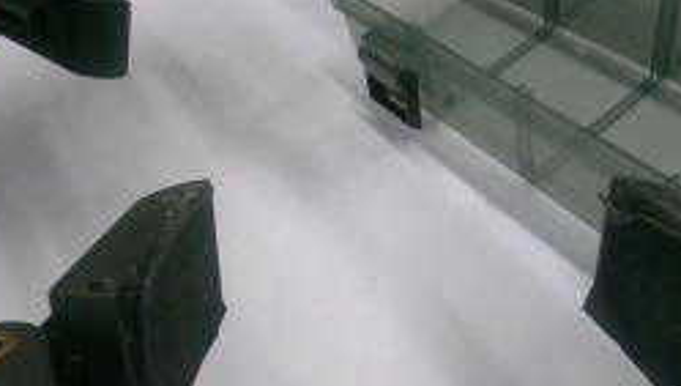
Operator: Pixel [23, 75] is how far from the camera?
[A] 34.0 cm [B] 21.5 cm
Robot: A
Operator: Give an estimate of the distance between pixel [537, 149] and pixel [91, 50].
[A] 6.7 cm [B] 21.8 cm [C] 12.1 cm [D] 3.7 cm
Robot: C
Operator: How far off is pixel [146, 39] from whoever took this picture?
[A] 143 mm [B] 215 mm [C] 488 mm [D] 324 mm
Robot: D
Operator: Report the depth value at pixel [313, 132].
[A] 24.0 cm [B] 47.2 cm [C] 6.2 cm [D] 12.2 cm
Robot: A
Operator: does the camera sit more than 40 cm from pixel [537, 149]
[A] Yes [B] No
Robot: B
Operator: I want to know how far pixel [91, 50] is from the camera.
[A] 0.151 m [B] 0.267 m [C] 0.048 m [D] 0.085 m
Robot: A
